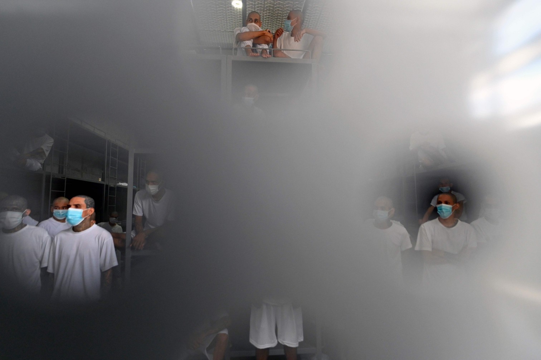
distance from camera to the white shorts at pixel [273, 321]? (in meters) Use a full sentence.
The white shorts at pixel [273, 321] sit 2.69 metres from the camera.
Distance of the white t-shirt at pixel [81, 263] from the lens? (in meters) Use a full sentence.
The z-distance from the camera to the white t-shirt at pixel [81, 263] is 2.51 metres.
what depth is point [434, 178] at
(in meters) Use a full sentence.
The camera depth at point [434, 178] is 2.72 metres.
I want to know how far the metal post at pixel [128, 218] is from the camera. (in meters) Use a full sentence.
Looking through the camera, the metal post at pixel [128, 218] is about 2.55 metres away.
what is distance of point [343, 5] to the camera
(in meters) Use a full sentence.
Along the camera's viewing axis, point [343, 5] is 2.99 metres out.
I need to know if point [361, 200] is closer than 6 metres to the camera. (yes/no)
Yes.
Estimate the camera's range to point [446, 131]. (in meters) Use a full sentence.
Point [446, 131] sits 2.91 metres from the camera.
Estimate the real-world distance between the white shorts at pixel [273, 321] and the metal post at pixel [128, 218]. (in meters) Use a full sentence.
Measured point to point, the white shorts at pixel [273, 321] and the metal post at pixel [128, 218] are 1.52 metres apart.
